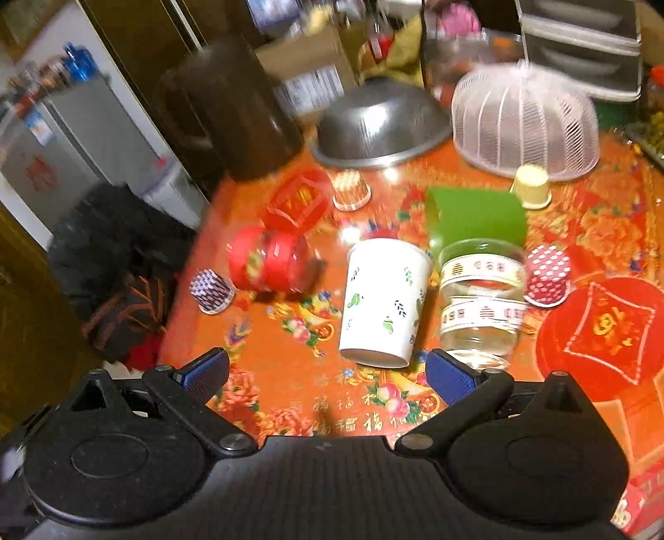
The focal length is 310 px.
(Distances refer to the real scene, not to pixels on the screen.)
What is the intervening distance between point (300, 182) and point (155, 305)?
680 millimetres

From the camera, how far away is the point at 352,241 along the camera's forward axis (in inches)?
13.36

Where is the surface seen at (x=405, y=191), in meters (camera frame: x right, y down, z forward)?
(0.096, -0.106, 0.361)

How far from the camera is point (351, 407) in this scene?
22.7 cm

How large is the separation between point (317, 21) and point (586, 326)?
0.67 m

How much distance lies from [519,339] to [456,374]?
0.493 ft

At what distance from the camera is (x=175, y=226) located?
3.334 ft

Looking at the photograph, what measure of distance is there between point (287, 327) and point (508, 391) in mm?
242

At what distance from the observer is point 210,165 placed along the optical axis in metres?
1.17

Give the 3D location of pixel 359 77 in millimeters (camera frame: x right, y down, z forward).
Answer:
(67, -418, 547)

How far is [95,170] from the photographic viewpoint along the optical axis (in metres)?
1.00

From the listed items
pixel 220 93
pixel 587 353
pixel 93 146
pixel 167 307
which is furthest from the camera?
pixel 93 146

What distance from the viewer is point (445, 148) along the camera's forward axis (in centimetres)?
39.2

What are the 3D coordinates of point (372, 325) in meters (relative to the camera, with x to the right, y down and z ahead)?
(0.030, 0.031, 0.201)

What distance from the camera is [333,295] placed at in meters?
0.30

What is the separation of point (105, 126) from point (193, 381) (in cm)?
163.7

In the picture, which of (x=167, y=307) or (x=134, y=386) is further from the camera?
(x=167, y=307)

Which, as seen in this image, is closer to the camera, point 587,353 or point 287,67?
point 587,353

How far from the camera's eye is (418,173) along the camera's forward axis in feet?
1.24

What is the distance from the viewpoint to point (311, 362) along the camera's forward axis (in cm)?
26.6

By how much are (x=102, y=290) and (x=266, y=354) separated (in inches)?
37.01

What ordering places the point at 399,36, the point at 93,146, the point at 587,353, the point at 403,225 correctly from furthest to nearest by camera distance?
the point at 93,146, the point at 399,36, the point at 403,225, the point at 587,353

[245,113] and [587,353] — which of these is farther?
[245,113]
